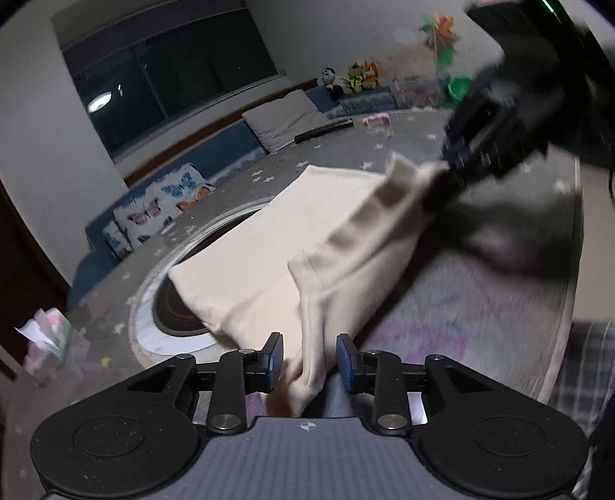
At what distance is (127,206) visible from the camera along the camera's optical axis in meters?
1.446

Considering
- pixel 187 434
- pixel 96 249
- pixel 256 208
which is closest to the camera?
pixel 187 434

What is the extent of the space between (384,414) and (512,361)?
0.127m

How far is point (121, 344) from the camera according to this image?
301 millimetres

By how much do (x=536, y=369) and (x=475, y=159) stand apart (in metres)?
0.141

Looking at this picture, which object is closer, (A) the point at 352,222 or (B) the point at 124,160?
(A) the point at 352,222

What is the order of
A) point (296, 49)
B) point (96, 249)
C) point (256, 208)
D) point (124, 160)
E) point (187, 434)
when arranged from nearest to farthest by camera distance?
1. point (187, 434)
2. point (256, 208)
3. point (96, 249)
4. point (124, 160)
5. point (296, 49)

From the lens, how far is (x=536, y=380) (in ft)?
0.384

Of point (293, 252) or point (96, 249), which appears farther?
point (96, 249)

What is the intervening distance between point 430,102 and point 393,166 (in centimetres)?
196.9

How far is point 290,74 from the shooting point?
2672mm

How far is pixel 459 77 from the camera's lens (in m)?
1.473

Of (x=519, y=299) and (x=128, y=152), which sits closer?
(x=519, y=299)

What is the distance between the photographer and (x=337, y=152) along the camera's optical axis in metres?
0.532

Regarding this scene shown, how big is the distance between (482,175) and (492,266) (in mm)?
75

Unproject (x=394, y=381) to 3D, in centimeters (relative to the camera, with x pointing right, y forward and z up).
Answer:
(2.6, 8.0, -3.4)

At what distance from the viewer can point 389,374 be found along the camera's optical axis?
0.086 m

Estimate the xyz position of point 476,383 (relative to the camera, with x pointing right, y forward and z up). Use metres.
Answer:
(0.051, 0.073, -0.035)

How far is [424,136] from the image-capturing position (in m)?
0.451

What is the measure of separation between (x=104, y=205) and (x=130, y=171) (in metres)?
0.490

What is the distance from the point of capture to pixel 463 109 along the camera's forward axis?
0.625 ft

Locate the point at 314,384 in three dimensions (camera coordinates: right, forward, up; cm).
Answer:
(0.2, 14.2, -6.0)

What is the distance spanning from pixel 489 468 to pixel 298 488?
3.8cm
